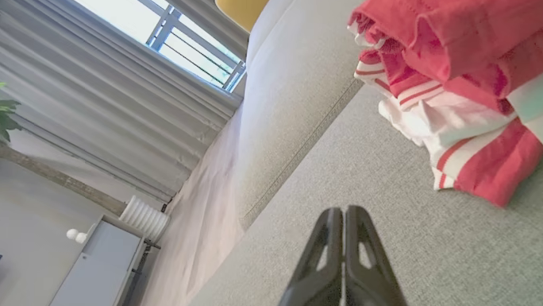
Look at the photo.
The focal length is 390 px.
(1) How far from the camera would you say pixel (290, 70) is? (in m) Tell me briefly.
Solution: Looking through the camera, pixel (290, 70) is about 0.78 meters away.
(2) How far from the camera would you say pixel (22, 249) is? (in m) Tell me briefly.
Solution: Looking through the camera, pixel (22, 249) is about 2.91 meters away.
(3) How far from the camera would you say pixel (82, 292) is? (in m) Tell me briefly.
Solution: Looking through the camera, pixel (82, 292) is about 2.53 meters away.
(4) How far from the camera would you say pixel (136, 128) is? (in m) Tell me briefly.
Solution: Looking through the camera, pixel (136, 128) is about 4.06 meters away.
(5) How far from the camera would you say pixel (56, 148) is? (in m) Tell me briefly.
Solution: Looking through the camera, pixel (56, 148) is about 4.04 meters away.
